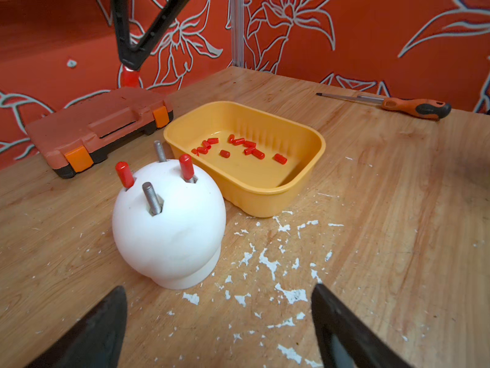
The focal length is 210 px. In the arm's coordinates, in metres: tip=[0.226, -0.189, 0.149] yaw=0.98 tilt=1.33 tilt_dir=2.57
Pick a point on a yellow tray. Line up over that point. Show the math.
Yellow tray: at (257, 190)
Spot straight below the gripper: (231, 362)
Offset right in the image ≈ 0.040 m
Offset up in the image ≈ 0.134 m
Image right, in the arm's axes = (cos(yaw), sin(yaw)) = (cos(0.98), sin(0.98)) = (0.557, 0.830)
Image up, in the arm's axes = (-sin(yaw), cos(yaw)) = (-0.830, 0.557)
Move = offset right · image right + offset up · image up = 0.040 · (0.557, 0.830) + 0.134 · (-0.830, 0.557) = (-0.089, 0.108) m
New position = tip + move = (0.226, -0.189) + (-0.089, 0.108) = (0.137, -0.081) m
Distance to move = √((-0.089)² + 0.108²) = 0.140 m
Lined up already (within 0.02 m)? 0.140 ≥ 0.02, so no
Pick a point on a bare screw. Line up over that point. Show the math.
Bare screw: at (148, 189)
Spot straight below the gripper: (231, 362)
Offset right in the image ≈ -0.054 m
Offset up in the image ≈ 0.077 m
Image right, in the arm's axes = (cos(yaw), sin(yaw)) = (cos(0.98), sin(0.98)) = (0.557, 0.830)
Image up, in the arm's axes = (-sin(yaw), cos(yaw)) = (-0.830, 0.557)
Move = offset right · image right + offset up · image up = -0.054 · (0.557, 0.830) + 0.077 · (-0.830, 0.557) = (-0.094, -0.002) m
New position = tip + move = (0.226, -0.189) + (-0.094, -0.002) = (0.132, -0.191) m
Distance to move = √((-0.094)² + (-0.002)²) = 0.094 m
Lined up already (within 0.02 m)? 0.094 ≥ 0.02, so no
